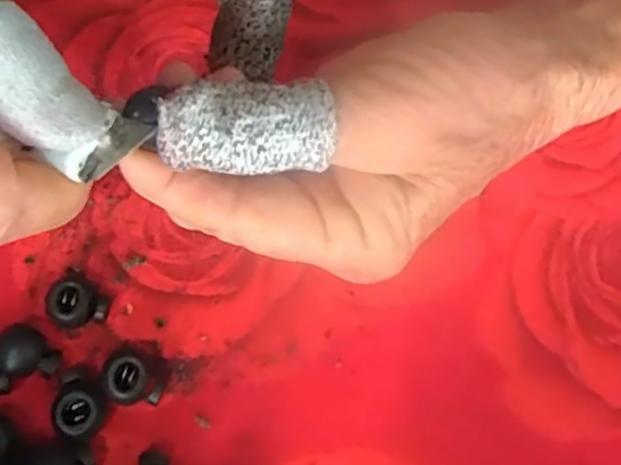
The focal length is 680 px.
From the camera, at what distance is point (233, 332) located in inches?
8.78

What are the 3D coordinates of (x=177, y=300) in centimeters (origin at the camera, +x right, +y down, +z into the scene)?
(-4.4, 2.1, 22.3)

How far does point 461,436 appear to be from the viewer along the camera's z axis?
222 mm

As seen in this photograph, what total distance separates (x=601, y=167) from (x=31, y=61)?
0.193 m

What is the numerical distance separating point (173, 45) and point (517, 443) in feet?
0.555

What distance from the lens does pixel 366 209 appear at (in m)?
0.180

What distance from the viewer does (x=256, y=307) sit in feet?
0.740

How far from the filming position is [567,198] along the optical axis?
0.244 meters

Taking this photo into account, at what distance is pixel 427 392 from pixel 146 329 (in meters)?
0.088

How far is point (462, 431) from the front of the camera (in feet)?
0.729

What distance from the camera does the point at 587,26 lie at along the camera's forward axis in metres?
0.199

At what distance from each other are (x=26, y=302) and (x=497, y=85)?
0.156 meters

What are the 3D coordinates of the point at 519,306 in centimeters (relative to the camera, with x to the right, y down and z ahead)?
(6.6, 2.2, 23.6)

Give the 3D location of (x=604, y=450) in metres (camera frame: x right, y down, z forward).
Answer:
(0.087, 0.063, 0.231)

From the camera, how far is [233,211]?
174 mm

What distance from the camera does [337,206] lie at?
0.588 ft
